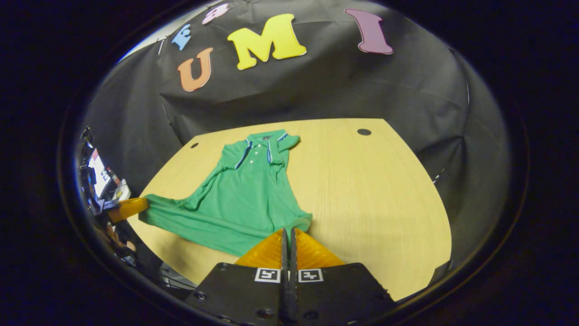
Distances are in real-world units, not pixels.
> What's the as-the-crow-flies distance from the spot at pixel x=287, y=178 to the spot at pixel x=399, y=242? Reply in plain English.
311 mm
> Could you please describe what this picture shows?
A gripper is at the edge of a light wooden table with a green collared shirt spread on it, in front of a black backdrop decorated with colourful letters.
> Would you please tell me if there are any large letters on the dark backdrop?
Yes, there are large colourful letters on the dark backdrop.
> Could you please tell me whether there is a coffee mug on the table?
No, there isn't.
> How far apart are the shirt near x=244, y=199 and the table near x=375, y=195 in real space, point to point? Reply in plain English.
Close to 303 mm.
